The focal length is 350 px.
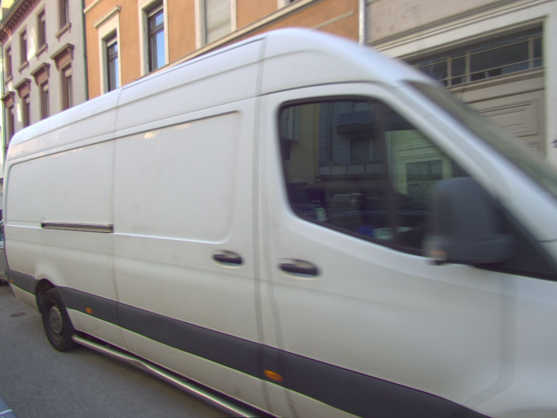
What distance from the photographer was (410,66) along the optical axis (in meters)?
1.52

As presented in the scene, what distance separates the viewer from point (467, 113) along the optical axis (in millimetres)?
1406

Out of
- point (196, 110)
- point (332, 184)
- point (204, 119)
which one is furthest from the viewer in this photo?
point (204, 119)

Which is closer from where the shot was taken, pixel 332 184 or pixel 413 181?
pixel 413 181

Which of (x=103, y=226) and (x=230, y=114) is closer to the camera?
(x=230, y=114)

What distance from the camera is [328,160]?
5.66 ft

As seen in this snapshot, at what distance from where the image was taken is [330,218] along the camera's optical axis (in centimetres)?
175

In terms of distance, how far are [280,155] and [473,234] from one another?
99cm

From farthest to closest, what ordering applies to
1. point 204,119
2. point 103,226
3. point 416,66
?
point 103,226
point 204,119
point 416,66

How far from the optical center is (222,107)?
202 centimetres

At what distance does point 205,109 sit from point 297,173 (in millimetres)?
689

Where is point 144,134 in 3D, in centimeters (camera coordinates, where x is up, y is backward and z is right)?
(49, -231, -91)

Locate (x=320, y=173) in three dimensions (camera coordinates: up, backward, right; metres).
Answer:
(0.17, -1.77, 0.21)

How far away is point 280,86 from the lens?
164 centimetres

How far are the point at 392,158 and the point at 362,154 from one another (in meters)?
0.19

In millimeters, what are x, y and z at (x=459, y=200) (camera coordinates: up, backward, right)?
(32, -1446, 719)

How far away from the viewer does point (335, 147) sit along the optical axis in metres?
1.72

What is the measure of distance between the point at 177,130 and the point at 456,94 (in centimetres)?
157

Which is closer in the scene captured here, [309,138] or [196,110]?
[309,138]

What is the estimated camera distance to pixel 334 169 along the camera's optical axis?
1.66 metres

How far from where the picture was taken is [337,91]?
1.72m

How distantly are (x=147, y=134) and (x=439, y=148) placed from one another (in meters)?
1.74

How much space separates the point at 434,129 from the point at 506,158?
0.88ft
